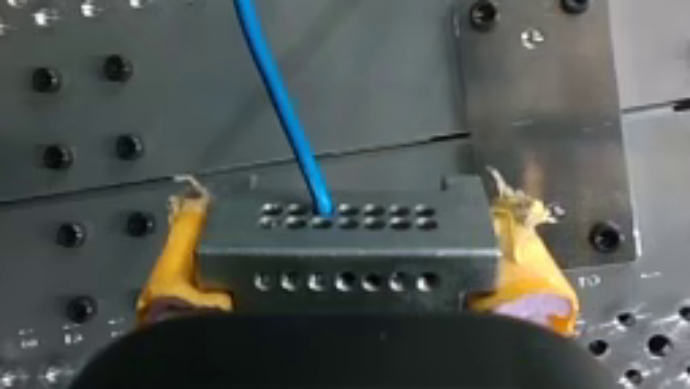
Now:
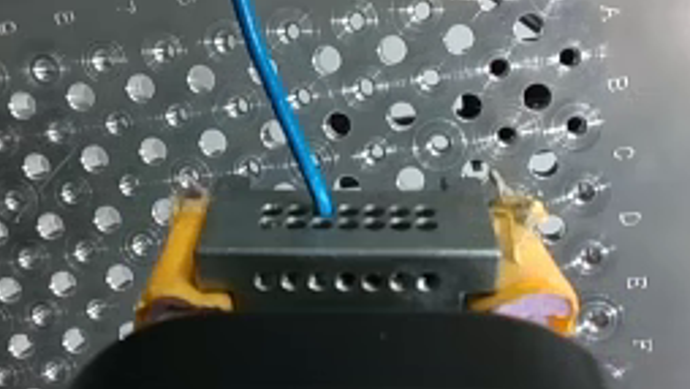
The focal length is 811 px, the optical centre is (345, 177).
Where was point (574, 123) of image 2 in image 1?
out of view
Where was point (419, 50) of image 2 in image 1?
hidden
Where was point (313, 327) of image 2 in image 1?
on the gripper
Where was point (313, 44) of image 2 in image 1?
hidden
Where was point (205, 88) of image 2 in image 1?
hidden
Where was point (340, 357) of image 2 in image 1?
on the gripper
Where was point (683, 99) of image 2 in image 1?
out of view
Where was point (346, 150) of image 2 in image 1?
out of view
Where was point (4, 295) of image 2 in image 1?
out of view
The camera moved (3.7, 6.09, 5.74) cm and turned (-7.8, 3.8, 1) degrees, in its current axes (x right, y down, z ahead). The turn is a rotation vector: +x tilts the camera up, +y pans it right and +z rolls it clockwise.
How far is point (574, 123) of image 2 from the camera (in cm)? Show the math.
Match in image 1: out of view, so can't triangulate
Depth: about 24.4 cm
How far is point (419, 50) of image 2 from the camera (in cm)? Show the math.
Match in image 1: hidden, so can't triangulate
Depth: about 24.2 cm
